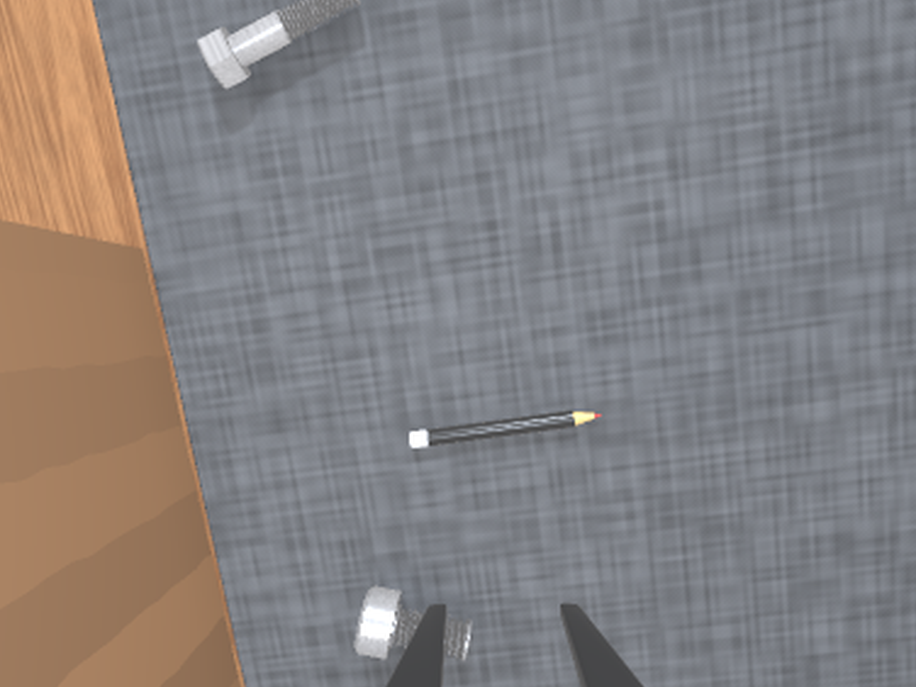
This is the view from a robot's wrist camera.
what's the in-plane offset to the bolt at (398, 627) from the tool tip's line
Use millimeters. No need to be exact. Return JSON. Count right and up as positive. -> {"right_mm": -41, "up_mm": -67}
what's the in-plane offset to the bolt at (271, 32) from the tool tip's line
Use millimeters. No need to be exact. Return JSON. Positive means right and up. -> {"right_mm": -89, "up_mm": 187}
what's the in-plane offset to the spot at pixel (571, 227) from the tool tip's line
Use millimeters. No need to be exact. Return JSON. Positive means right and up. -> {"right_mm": 37, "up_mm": 112}
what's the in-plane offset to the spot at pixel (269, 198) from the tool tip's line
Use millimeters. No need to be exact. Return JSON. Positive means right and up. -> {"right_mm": -98, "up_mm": 125}
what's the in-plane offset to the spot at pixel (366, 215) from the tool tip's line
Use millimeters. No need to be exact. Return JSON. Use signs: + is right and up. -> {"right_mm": -54, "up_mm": 118}
